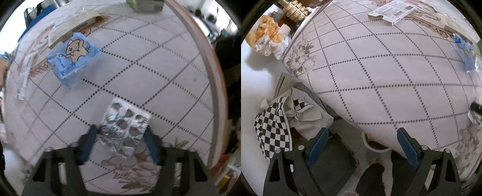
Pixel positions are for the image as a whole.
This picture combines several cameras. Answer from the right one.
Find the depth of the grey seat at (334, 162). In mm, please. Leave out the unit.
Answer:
615
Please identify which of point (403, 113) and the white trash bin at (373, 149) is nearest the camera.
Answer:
point (403, 113)
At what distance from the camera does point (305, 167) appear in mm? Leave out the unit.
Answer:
46
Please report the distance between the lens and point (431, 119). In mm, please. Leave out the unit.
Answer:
114
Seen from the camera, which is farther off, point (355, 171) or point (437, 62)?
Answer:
point (355, 171)
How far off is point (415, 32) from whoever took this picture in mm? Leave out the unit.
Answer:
125
